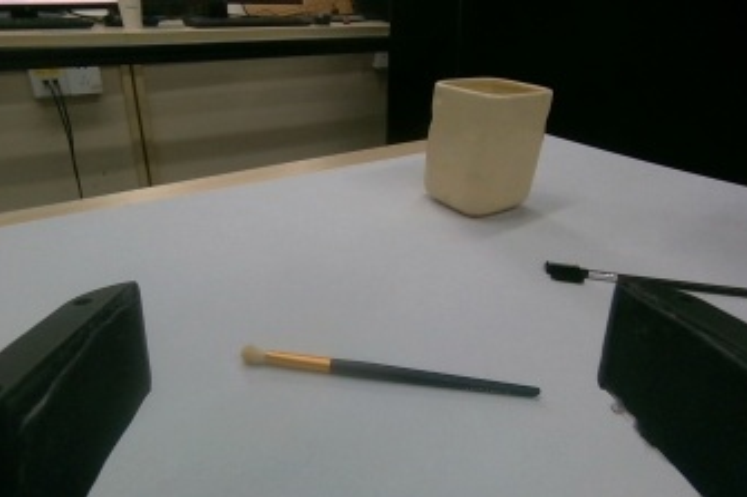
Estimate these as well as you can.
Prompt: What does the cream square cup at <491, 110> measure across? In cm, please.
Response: About 9.9 centimetres.

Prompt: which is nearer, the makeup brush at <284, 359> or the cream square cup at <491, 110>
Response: The makeup brush.

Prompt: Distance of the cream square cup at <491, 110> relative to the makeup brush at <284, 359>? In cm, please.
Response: About 27.3 centimetres.

